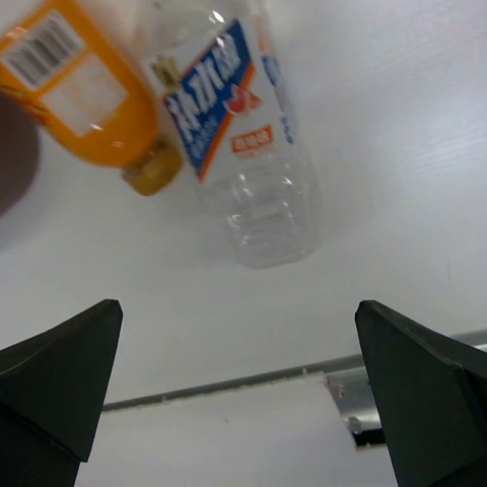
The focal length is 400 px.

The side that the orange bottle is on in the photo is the left.
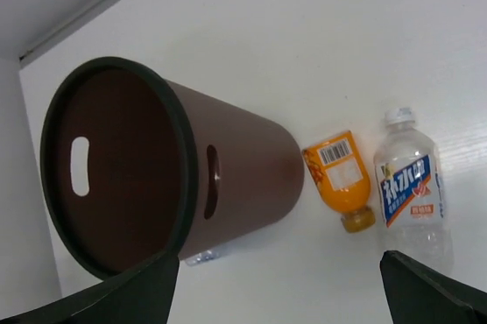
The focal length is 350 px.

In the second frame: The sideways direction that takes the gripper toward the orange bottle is right.
